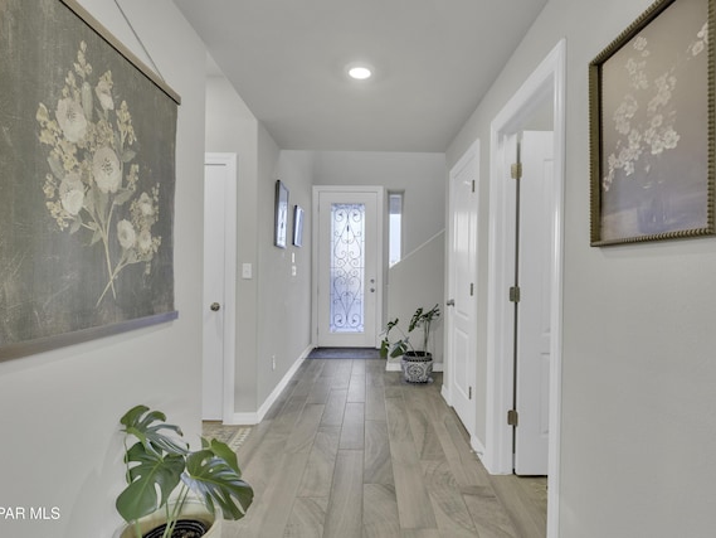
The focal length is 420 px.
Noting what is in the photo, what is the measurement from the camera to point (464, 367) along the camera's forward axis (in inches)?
126

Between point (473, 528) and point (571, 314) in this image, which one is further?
point (473, 528)

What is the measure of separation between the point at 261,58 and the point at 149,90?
2.92ft

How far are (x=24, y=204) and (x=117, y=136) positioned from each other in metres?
0.46

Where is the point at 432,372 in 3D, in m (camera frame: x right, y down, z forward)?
(0.84, 1.17, 4.75)

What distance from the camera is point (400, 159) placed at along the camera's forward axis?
602 cm

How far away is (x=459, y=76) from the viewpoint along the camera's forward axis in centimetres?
244

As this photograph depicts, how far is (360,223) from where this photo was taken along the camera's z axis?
5999mm

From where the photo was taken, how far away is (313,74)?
2479 millimetres

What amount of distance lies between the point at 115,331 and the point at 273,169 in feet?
8.62

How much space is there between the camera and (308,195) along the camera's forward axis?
5.72 m

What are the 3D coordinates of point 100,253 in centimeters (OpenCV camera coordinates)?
(-78, -5, 132)

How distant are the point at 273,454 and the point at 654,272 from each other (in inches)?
94.7

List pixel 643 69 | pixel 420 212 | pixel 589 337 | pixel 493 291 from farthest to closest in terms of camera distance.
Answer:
pixel 420 212
pixel 493 291
pixel 589 337
pixel 643 69

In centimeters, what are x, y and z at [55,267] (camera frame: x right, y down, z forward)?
(-78, 0, 112)

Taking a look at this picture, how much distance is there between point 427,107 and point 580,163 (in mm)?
1690

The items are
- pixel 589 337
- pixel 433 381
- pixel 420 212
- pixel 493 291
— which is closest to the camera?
pixel 589 337

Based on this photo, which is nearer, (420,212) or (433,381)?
(433,381)

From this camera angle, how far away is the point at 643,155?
42.8 inches

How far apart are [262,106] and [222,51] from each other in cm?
75

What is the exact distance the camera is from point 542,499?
2152mm

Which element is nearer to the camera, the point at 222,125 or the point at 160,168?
the point at 160,168

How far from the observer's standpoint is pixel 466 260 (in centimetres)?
321
